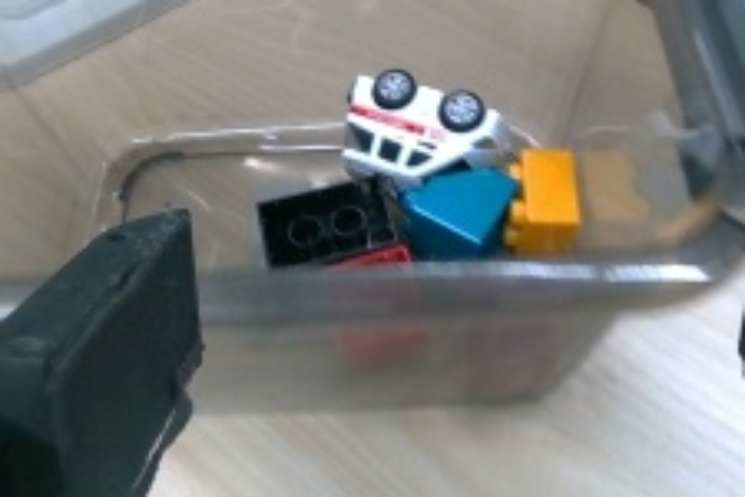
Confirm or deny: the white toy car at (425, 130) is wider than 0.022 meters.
yes
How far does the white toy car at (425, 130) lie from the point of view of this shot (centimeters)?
26.8
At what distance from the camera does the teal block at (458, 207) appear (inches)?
10.2
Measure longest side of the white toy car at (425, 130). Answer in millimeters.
60
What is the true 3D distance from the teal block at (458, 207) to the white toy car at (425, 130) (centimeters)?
3.2
